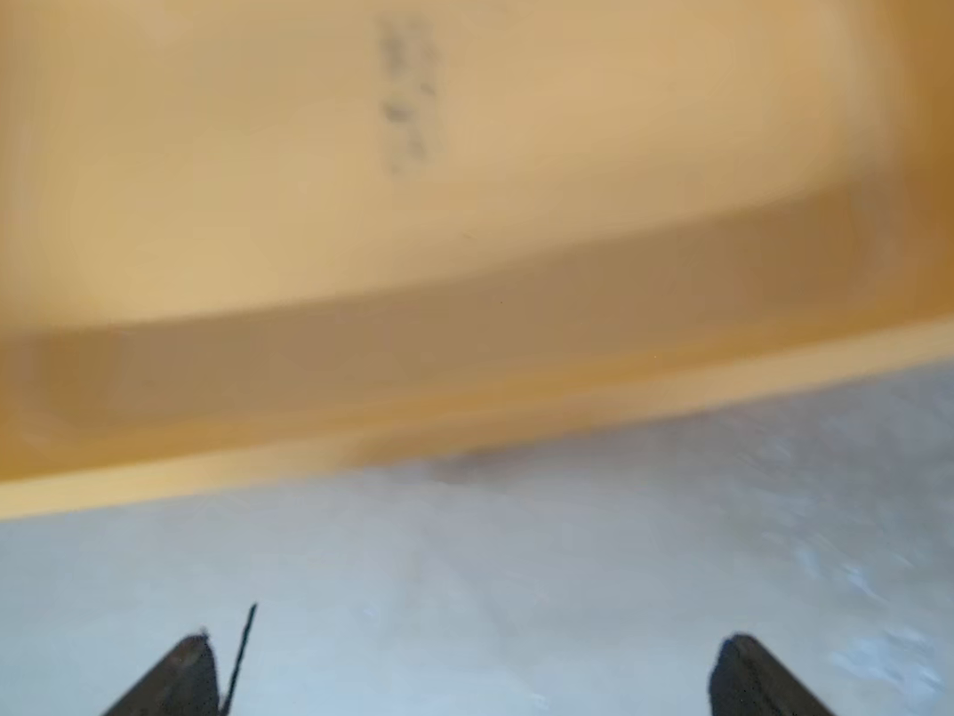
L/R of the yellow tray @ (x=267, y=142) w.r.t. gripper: Left.
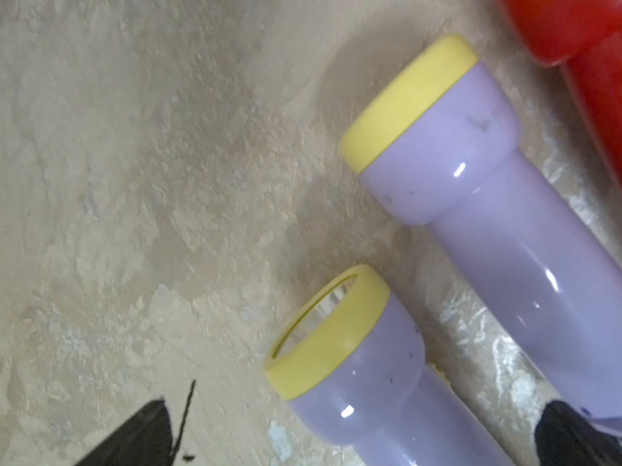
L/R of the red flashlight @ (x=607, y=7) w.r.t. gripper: Right.
